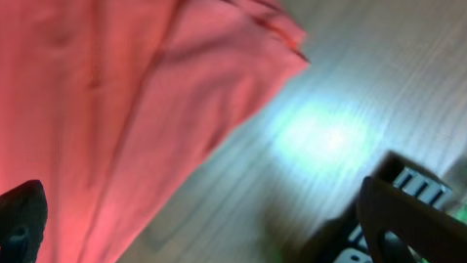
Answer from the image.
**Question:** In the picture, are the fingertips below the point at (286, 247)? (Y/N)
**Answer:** N.

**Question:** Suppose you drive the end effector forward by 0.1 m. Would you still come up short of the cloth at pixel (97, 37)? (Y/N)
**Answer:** Y.

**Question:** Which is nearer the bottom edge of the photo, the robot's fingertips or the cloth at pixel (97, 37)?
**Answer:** The robot's fingertips are closer to the bottom edge than the cloth at pixel (97, 37).

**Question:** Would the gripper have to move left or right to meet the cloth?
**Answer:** Left, as far as I can tell.

